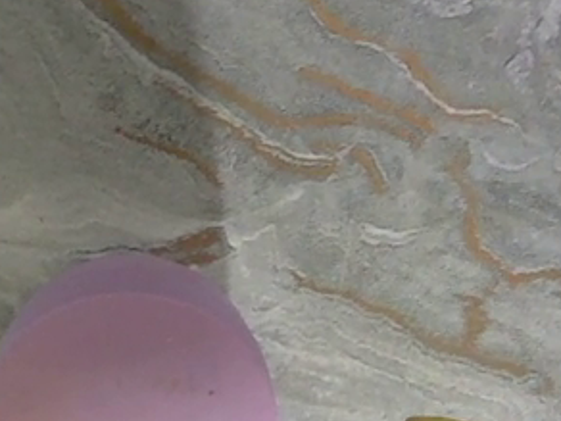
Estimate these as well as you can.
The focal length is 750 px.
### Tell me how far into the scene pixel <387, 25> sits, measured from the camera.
Pixel <387, 25> sits 0.114 metres from the camera.

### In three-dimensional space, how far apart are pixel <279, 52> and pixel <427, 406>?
The 3D distance between pixel <279, 52> and pixel <427, 406> comes to 0.063 metres.

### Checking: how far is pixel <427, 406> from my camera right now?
The distance between the lens and pixel <427, 406> is 0.130 metres.

